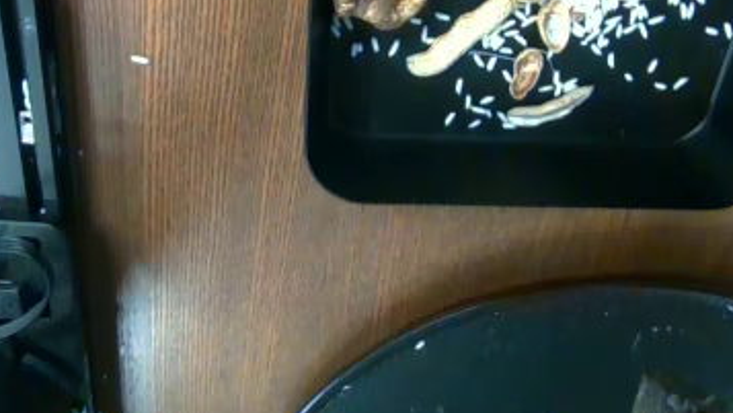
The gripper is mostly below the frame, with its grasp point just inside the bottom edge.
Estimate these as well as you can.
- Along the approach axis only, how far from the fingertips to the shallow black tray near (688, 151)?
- 19.6 cm
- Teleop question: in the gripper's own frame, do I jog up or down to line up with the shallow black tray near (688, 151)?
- down
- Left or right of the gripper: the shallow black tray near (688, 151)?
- right
